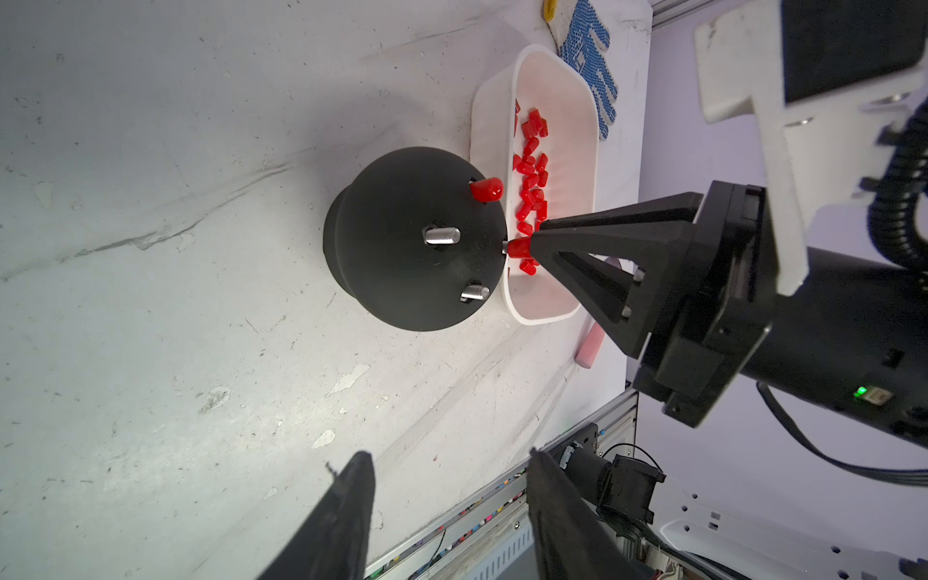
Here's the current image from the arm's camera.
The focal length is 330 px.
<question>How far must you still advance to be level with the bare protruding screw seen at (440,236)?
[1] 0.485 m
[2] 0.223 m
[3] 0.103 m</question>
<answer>3</answer>
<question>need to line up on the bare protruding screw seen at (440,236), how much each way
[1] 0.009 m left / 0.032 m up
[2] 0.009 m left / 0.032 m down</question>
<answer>1</answer>
